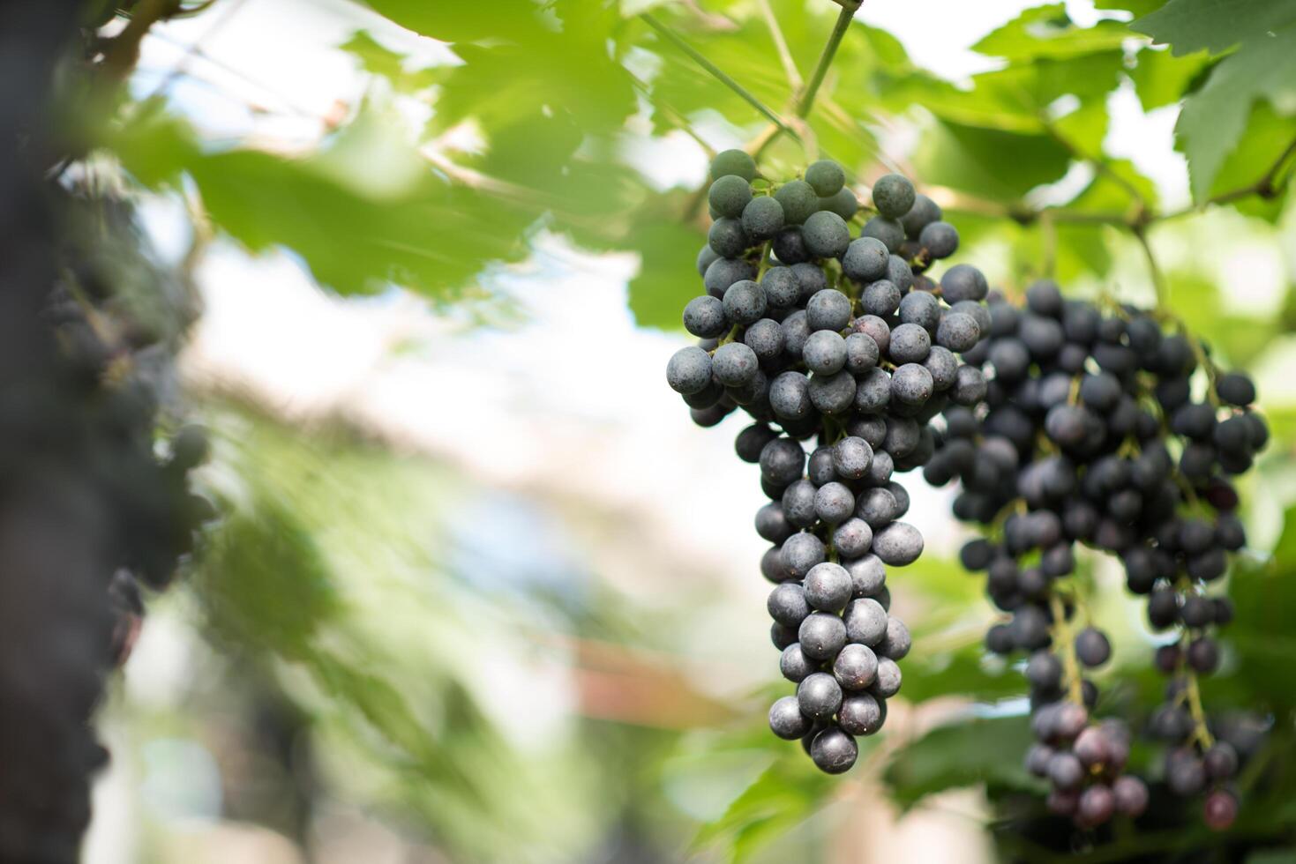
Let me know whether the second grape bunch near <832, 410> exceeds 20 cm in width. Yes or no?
no
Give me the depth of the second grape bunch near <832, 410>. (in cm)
roughly 54.0 cm
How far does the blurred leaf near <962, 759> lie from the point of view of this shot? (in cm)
roughly 81.7 cm
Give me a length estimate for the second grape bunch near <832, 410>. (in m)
roughly 0.208 m
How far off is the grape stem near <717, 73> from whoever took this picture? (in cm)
roughly 59.8 cm
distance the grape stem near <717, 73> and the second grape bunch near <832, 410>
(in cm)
roughly 14.3 cm
